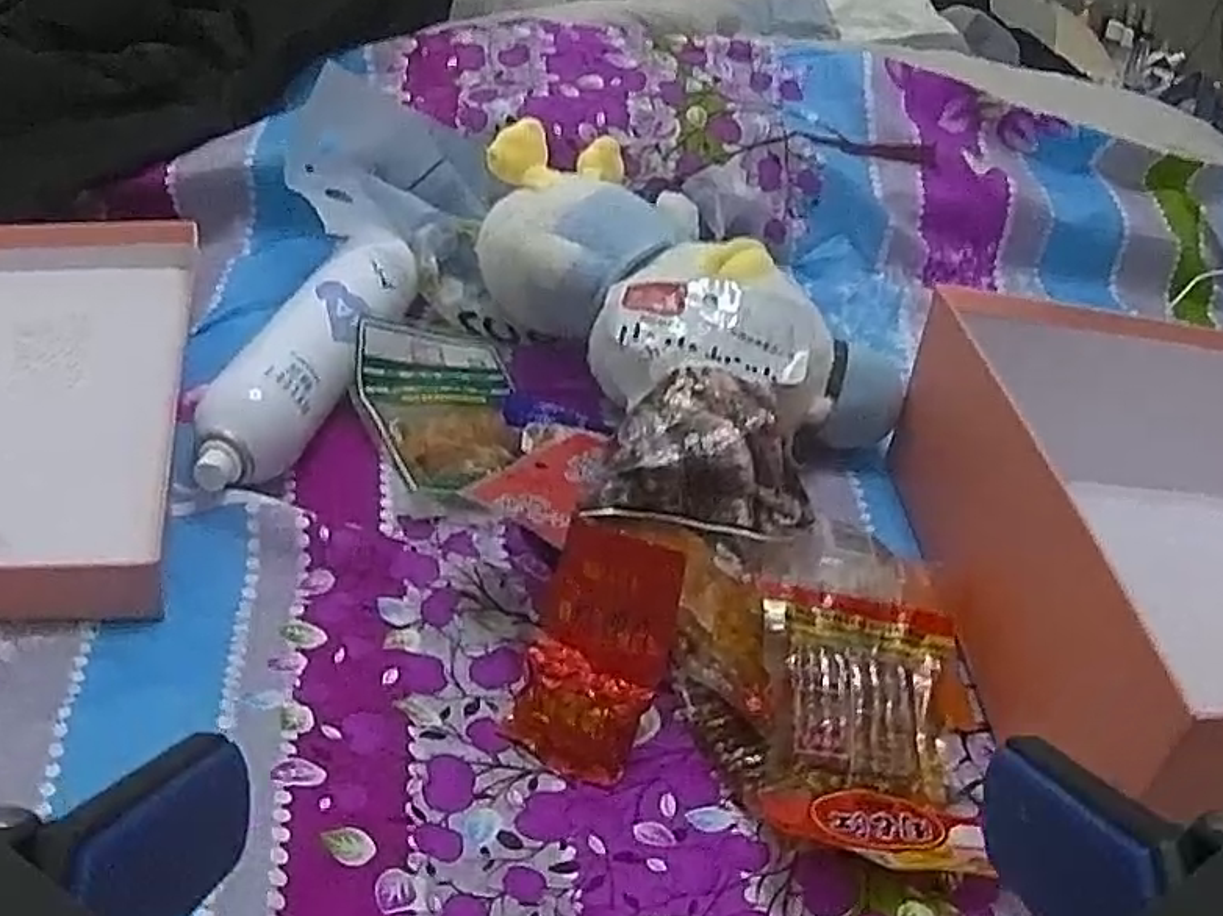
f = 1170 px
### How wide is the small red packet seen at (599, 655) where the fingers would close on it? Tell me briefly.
Just about 54 mm.

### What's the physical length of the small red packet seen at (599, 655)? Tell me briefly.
Looks like 101 mm.

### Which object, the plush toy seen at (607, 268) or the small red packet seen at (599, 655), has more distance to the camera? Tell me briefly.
It would be the plush toy.

